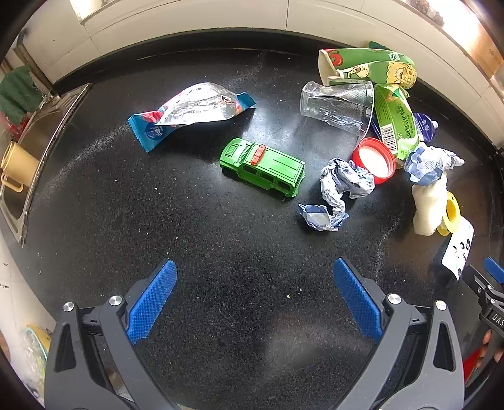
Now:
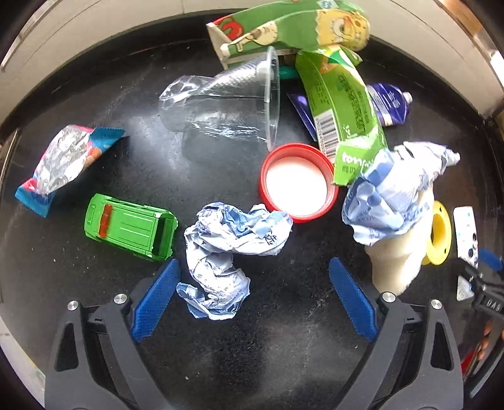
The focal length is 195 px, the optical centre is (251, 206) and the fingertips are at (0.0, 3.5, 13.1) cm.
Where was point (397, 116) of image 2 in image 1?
[427, 136]
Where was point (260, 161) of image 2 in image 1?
[352, 146]
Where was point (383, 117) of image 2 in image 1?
[418, 136]
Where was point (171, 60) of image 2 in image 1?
[277, 64]
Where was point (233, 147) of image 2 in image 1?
[336, 133]
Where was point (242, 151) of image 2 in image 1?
[342, 137]
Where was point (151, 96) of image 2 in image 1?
[271, 87]
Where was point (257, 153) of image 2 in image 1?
[350, 141]
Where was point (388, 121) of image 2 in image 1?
[421, 138]
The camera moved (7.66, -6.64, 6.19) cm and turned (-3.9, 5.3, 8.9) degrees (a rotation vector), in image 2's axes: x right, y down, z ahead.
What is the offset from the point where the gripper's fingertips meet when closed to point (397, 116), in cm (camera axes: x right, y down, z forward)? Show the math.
Same point in image 1: (427, 136)
Lens distortion: too large to triangulate
Depth by eye ≈ 14.4 cm
Right of the camera ≈ 15.2 cm
Down from the camera ≈ -9.4 cm
From the fingertips = (right, down, depth) − fingertips = (15.2, -9.4, 14.4) − (0.0, 3.5, 13.1) = (15.2, -12.9, 1.3) cm
Is that point where the fingertips would close? no
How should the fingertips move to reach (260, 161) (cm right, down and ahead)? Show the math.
Same point in image 1: (352, 146)
Lens distortion: too large to triangulate
Depth by eye ≈ 13.7 cm
Right of the camera = (x − centre x) × depth / focal length = (260 − 251) × 13.7 / 195 = 0.6 cm
Down from the camera = (y − centre y) × depth / focal length = (161 − 206) × 13.7 / 195 = -3.2 cm
From the fingertips = (right, down, depth) − fingertips = (0.6, -3.2, 13.7) − (0.0, 3.5, 13.1) = (0.6, -6.7, 0.6) cm
Is that point where the fingertips would close? no
